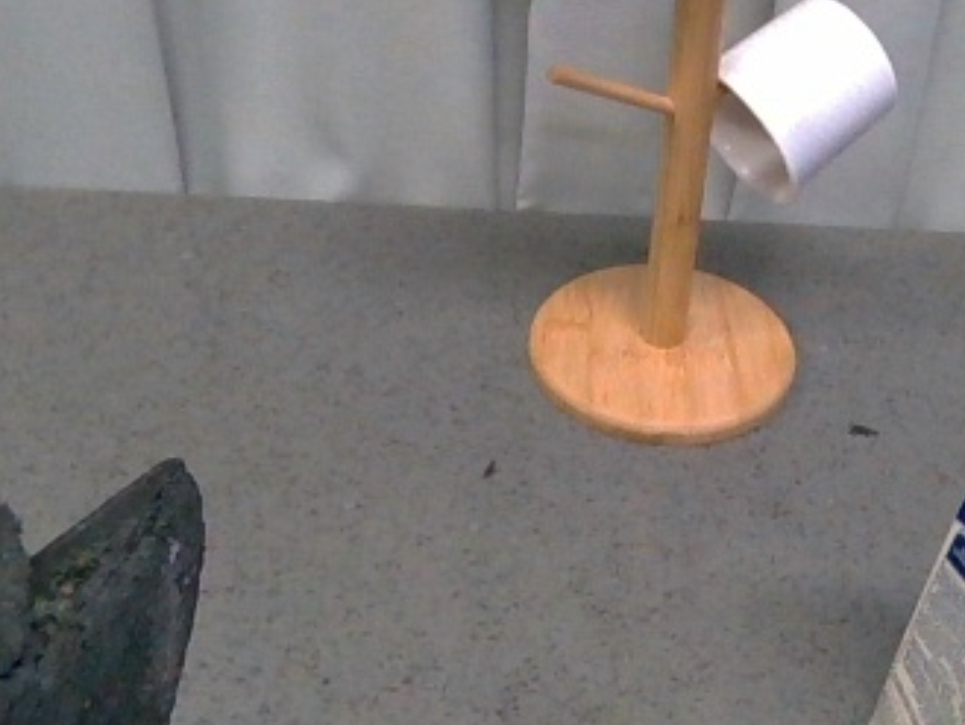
Q: Would a 40 inches advance of the TCP along its approach vector fall short of the cup located at (805, 83)? (Y/N)
A: N
Q: Where does the cup located at (805, 83) sit, left or right, with respect to the gripper?
A: right
